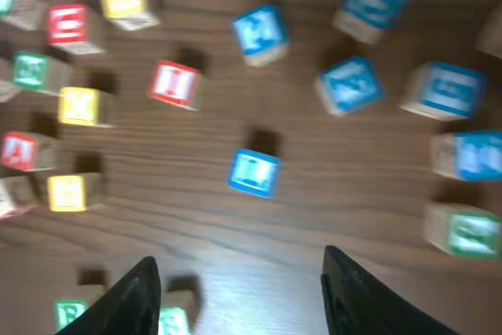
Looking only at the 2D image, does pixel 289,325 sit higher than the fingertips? No.
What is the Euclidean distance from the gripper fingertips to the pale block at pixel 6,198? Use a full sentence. The pale block at pixel 6,198 is located 25.8 cm from the end effector's fingertips.
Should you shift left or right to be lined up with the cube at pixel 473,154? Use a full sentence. From the hand's current position, the cube at pixel 473,154 is to the right.
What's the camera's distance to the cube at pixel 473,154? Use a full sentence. The estimated depth of the cube at pixel 473,154 from the camera is 20.0 cm.
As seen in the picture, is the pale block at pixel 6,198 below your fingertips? No.
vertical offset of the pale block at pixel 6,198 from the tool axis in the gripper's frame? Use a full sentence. The TCP, moving up or down in the end effector's frame to center on the pale block at pixel 6,198, needs to go 6.3 cm down.
